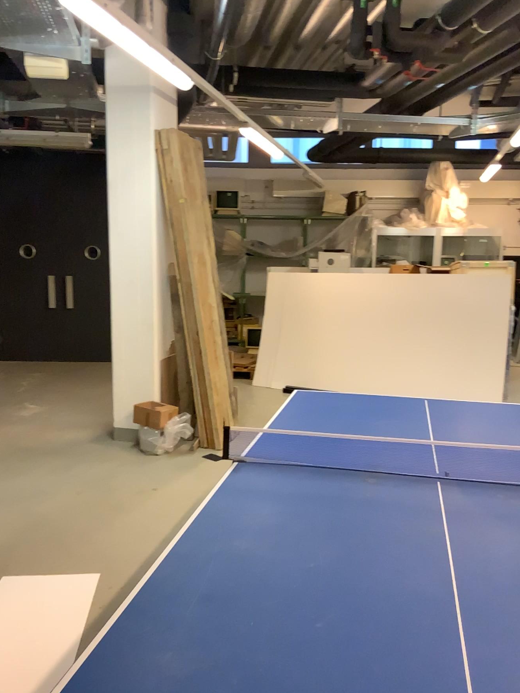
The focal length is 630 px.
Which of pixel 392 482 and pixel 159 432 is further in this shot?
pixel 159 432

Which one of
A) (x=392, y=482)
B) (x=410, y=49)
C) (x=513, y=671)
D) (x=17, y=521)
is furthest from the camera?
(x=410, y=49)

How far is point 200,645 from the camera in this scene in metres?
1.28

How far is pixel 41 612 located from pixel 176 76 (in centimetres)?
326

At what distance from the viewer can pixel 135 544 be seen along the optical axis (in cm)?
336

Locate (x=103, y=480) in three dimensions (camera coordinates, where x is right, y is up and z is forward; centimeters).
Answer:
(-107, -91, 430)

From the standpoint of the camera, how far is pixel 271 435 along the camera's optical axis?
2.63 m

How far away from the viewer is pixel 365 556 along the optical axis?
1.67 metres

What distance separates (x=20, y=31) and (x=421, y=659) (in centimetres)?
392

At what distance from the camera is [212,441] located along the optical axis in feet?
16.2

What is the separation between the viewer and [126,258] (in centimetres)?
491

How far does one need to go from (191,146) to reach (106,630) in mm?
4197

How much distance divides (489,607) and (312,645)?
0.45 metres

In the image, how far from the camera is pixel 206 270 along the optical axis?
4.85 meters

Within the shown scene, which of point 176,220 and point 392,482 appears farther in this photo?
point 176,220

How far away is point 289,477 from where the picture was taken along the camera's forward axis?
7.38 feet

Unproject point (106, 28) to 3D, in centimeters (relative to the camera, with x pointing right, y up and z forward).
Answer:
(-77, 160, 317)

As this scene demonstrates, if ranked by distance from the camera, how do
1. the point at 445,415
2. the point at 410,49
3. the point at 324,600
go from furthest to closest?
the point at 410,49 > the point at 445,415 > the point at 324,600

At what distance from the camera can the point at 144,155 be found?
4829 millimetres

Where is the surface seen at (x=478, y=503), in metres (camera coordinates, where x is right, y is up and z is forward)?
(0.70, -0.50, 2.01)

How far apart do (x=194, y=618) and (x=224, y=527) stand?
0.47m

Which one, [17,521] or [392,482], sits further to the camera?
[17,521]

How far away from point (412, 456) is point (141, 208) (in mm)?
3293
